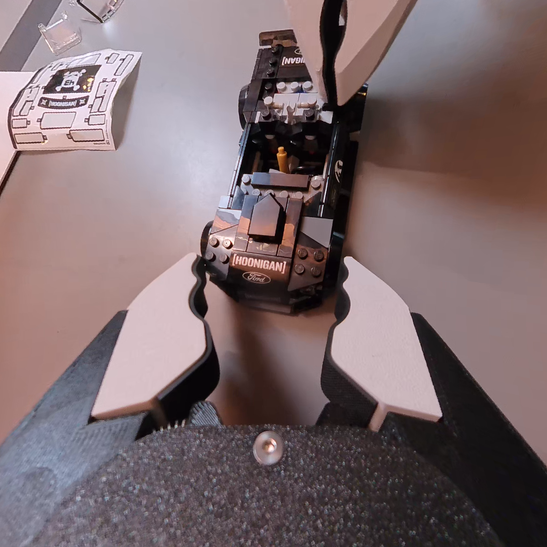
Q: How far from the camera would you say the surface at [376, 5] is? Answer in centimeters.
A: 9.7 centimeters
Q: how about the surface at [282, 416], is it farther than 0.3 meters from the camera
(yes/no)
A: no
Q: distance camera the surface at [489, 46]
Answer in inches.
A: 6.3 inches
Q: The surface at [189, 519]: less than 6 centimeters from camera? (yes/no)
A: yes
